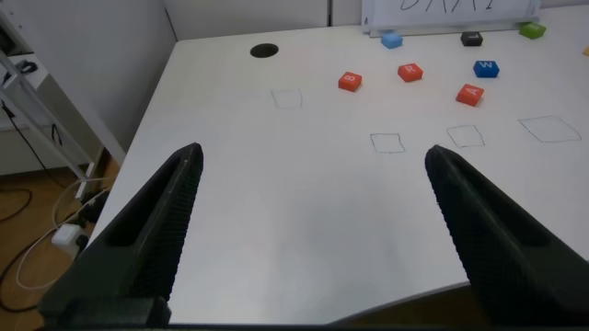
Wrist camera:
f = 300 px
Q: Of the two, pixel (189, 119) and pixel (280, 36), which one is farther back? Answer in a sentence.
A: Pixel (280, 36) is farther.
Q: Now determine: pixel (455, 124) or pixel (78, 291), which is farther from the camera? Answer in a sentence.
A: Pixel (455, 124) is the more distant one.
Q: For the log: distance between pixel (78, 291) and pixel (455, 124)? Answer in a sentence.
A: It comes to 18.8 inches.
Q: Find the distance between pixel (518, 180) and the camera. Answer in a sentence.
A: It's roughly 14.2 inches from the lens.
Q: What depth would a depth sensor at the camera report for pixel (262, 59)? Answer in a sentence.
A: The camera is 23.3 inches from pixel (262, 59).
Q: What's the as-the-crow-flies distance from pixel (518, 180) to pixel (197, 257)? Tell me briefly.
A: Close to 15.5 inches.
